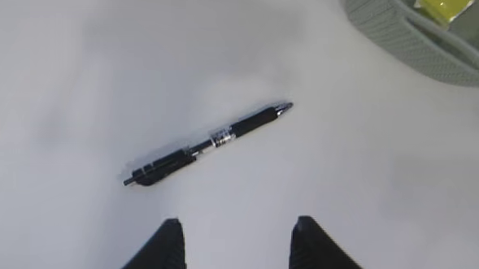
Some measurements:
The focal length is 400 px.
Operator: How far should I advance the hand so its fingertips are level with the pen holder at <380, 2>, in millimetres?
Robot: 174 millimetres
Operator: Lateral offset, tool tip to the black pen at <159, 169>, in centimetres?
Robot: left by 5.6 centimetres
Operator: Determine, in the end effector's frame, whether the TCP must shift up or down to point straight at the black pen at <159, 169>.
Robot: down
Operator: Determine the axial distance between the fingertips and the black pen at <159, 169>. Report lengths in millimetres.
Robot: 173 millimetres
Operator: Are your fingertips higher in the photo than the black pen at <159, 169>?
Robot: no
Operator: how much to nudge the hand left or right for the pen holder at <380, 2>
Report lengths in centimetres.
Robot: right by 9.7 centimetres
